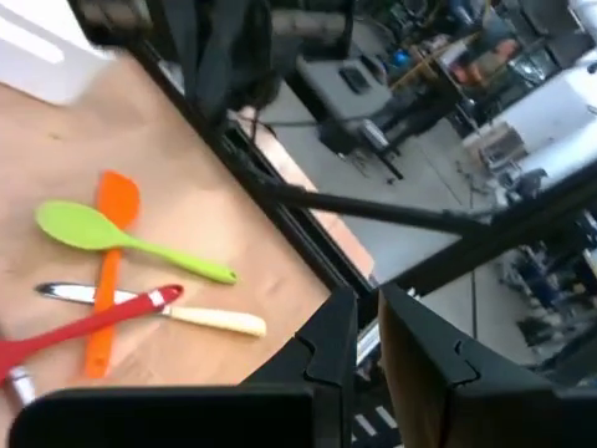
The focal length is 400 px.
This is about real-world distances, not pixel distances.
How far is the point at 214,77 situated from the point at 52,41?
218 mm

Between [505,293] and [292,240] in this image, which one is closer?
[292,240]

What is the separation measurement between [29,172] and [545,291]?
17.631 feet

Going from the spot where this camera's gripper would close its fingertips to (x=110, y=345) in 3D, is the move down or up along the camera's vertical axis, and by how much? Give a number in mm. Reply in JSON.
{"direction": "down", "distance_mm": 72}

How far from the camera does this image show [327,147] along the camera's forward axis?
10.579ft

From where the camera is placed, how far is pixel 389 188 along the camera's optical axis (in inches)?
146.57

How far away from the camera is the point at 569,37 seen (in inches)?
145.37

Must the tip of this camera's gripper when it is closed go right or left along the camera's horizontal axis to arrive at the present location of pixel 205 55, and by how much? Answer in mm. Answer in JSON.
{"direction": "left", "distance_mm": 70}

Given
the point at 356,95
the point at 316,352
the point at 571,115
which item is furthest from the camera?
the point at 571,115

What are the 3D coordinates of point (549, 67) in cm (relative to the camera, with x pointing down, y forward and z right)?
(-157.1, 385.9, 252.1)

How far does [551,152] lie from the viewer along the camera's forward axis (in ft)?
13.811

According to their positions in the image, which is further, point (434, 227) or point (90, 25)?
point (434, 227)

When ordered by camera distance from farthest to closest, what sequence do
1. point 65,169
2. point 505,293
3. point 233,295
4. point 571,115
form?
point 505,293, point 571,115, point 233,295, point 65,169

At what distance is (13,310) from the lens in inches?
11.51

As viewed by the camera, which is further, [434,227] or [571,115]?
[571,115]

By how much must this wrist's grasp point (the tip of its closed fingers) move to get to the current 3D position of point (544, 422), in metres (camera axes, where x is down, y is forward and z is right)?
(-0.002, -0.073, 0.005)

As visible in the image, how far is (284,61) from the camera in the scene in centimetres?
28.1

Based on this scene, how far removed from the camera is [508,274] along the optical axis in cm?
489.5

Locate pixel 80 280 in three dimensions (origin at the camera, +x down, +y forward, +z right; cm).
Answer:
(4.6, 33.8, -17.7)

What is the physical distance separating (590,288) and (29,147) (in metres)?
5.364

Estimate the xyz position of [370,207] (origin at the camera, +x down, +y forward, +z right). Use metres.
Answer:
(-0.022, 0.527, 0.095)

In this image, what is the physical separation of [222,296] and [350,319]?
14.57 inches

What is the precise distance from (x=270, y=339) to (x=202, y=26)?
32.3 centimetres

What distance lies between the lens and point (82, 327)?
0.300 meters

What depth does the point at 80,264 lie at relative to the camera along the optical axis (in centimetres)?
34.5

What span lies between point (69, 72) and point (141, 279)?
20.3cm

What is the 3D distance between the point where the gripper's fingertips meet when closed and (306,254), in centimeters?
47.3
